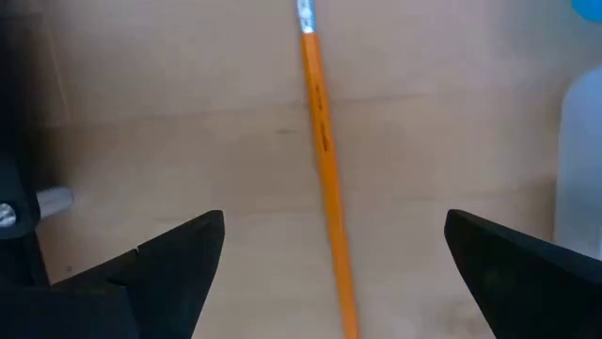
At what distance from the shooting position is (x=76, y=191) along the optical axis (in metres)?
0.141

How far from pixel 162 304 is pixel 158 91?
3.66 inches

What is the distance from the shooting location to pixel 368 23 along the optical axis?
122 mm

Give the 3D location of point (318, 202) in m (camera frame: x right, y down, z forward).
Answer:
(0.007, 0.014, 0.139)

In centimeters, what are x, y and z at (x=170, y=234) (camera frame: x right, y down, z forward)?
(-3.7, 1.7, 8.4)

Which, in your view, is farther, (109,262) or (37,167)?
(37,167)

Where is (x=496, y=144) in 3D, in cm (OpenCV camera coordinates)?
(8.3, -1.2, 13.0)

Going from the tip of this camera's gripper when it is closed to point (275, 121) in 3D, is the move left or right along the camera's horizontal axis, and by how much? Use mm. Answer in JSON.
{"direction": "left", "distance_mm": 22}

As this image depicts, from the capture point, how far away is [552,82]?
0.124 metres

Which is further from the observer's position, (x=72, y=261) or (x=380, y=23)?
(x=72, y=261)

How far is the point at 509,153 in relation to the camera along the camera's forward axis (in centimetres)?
13.1

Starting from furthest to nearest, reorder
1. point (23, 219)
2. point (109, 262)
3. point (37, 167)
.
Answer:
point (37, 167) → point (23, 219) → point (109, 262)

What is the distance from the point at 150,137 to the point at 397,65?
0.111 metres

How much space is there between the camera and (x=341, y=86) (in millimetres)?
128

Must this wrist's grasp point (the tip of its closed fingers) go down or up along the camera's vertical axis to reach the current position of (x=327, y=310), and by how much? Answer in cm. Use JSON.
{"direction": "down", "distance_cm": 4.9}

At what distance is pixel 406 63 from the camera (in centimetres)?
12.5

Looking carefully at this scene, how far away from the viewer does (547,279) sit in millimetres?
66

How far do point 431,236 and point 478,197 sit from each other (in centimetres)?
2.7

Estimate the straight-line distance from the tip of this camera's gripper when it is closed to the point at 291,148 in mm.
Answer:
41

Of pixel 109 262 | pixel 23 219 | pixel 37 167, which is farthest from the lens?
pixel 37 167

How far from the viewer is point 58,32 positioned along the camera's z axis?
0.414ft

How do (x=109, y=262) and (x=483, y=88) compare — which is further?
(x=483, y=88)

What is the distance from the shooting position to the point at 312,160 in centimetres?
13.5

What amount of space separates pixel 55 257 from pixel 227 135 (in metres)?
0.107

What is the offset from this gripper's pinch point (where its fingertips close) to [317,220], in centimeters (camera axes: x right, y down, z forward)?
(-0.4, 0.3, 3.1)

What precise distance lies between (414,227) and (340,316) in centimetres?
5.8

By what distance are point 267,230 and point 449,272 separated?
88mm
